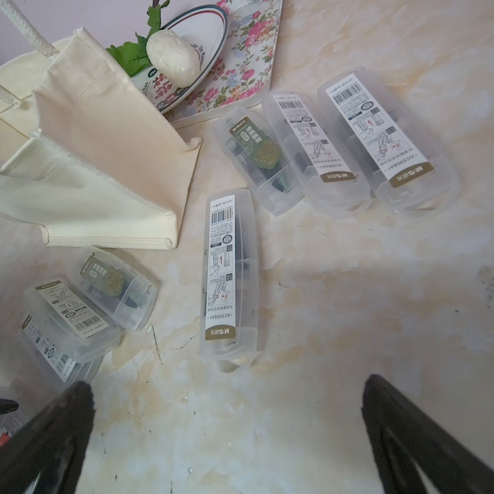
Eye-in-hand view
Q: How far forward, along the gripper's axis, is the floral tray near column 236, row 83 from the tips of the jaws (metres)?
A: 0.308
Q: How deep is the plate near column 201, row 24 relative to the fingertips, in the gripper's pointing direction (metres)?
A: 0.414
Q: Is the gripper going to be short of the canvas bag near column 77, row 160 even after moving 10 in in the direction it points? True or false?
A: False
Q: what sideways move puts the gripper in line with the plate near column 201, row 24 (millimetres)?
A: left 42
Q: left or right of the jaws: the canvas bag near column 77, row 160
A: left
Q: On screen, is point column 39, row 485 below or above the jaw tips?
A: Below
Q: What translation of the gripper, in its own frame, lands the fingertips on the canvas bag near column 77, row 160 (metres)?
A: left 0.107; up 0.046; forward 0.133
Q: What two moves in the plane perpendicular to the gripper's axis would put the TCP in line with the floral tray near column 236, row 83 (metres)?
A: right 0.007; up 0.094
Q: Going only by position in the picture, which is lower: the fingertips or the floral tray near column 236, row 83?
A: The fingertips
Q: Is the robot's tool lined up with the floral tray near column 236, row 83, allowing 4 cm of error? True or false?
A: False
